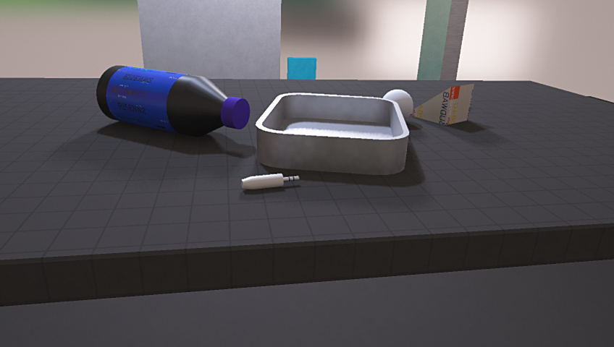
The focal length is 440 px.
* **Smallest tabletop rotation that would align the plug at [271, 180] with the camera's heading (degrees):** 69°
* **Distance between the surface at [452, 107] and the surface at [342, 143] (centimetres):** 22.7 centimetres
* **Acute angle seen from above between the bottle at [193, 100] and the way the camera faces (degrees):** 64°
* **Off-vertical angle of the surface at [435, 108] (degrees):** 0°
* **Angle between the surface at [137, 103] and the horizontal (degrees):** 85°
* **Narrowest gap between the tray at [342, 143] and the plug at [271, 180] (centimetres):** 3.0 centimetres
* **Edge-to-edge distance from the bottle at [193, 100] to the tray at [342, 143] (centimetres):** 1.6 centimetres
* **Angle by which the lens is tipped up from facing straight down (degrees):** 68°
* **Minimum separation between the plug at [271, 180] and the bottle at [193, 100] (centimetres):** 9.7 centimetres
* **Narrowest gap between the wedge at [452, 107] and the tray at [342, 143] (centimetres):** 6.6 centimetres
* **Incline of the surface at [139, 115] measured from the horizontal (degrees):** 68°
